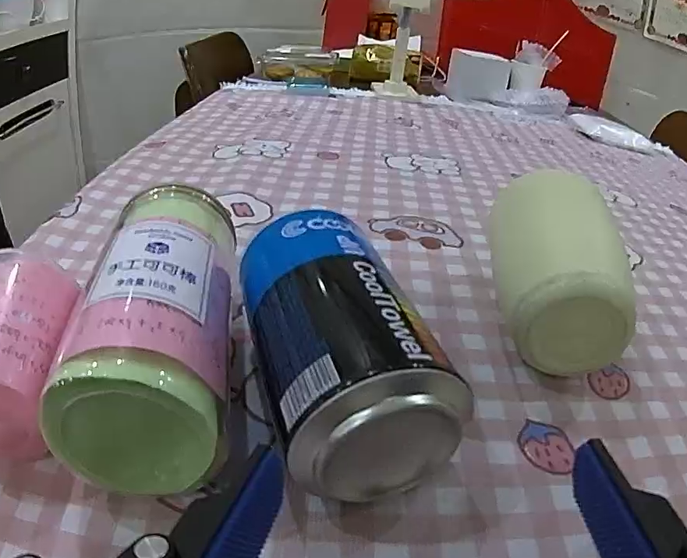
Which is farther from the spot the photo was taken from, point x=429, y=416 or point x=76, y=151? point x=76, y=151
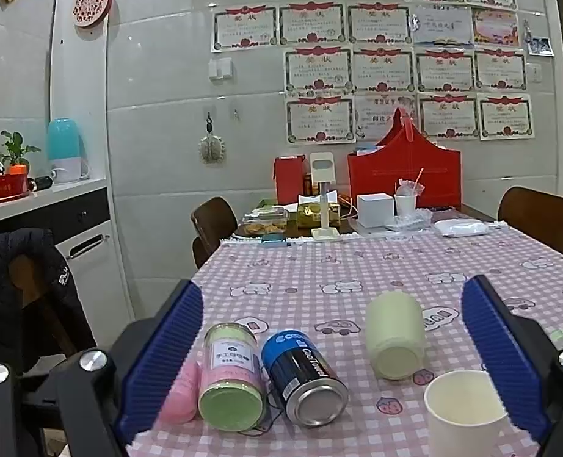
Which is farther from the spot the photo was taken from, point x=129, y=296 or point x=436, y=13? point x=129, y=296
